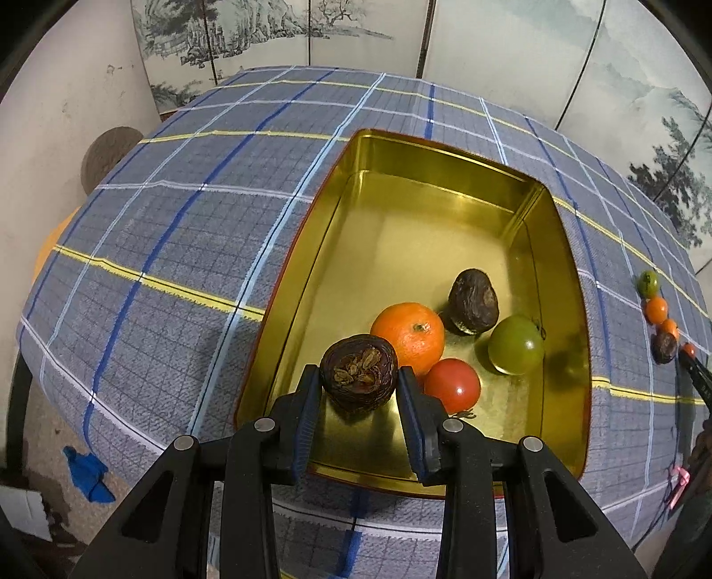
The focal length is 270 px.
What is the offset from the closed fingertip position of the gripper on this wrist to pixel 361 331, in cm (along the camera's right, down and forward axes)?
(0.3, -1.7, 3.5)

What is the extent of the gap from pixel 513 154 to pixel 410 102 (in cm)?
17.9

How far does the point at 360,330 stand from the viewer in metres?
0.165

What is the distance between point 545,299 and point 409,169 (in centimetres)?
15.9

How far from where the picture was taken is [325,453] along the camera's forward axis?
13.1 centimetres

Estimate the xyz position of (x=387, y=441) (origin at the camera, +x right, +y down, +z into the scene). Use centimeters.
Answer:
(1.7, 7.7, 13.6)

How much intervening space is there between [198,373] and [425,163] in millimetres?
237

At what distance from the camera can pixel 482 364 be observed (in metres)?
0.160

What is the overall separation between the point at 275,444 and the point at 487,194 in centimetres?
25.2

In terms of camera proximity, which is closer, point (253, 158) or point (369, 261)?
point (369, 261)

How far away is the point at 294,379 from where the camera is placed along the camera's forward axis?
14.9 cm

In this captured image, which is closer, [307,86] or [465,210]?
[465,210]

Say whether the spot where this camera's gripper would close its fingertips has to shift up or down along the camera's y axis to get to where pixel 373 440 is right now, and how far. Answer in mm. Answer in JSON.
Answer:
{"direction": "down", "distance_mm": 41}

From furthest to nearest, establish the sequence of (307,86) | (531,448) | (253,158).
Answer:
(307,86)
(253,158)
(531,448)

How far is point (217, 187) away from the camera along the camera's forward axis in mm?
222

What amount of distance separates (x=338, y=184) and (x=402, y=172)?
73mm

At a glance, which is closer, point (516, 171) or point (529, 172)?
point (516, 171)

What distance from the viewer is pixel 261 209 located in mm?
209

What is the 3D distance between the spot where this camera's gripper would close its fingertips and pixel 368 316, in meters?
0.048

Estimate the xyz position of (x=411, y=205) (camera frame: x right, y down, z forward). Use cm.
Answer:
(4.6, -8.1, 21.8)

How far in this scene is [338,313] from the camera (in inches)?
6.67

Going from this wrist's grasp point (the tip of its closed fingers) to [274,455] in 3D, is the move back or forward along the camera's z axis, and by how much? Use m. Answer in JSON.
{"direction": "back", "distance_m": 0.065}

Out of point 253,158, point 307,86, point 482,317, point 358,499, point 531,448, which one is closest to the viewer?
point 531,448

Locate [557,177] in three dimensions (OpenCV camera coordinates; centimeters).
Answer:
(29.0, -18.0, 28.6)

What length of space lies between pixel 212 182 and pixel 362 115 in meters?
0.212

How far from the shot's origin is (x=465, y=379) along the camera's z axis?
12.8cm

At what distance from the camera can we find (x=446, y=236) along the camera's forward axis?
0.674ft
